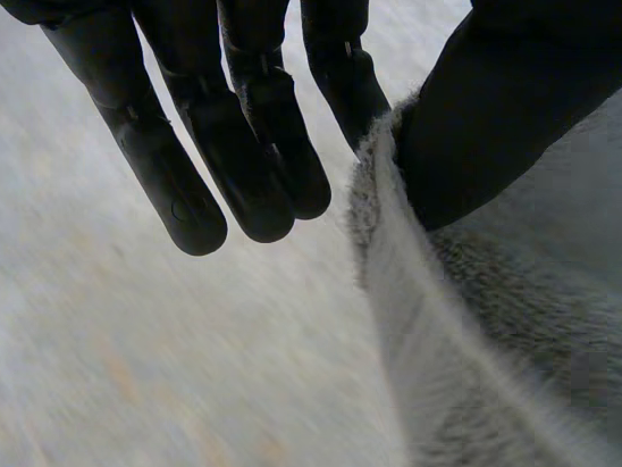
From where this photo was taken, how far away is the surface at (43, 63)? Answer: ~79.7 centimeters
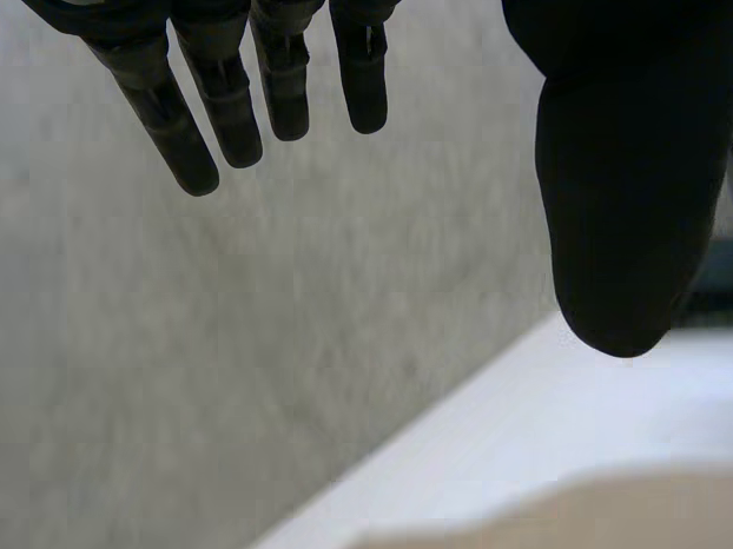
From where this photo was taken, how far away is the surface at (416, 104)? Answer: ~81.5 centimeters
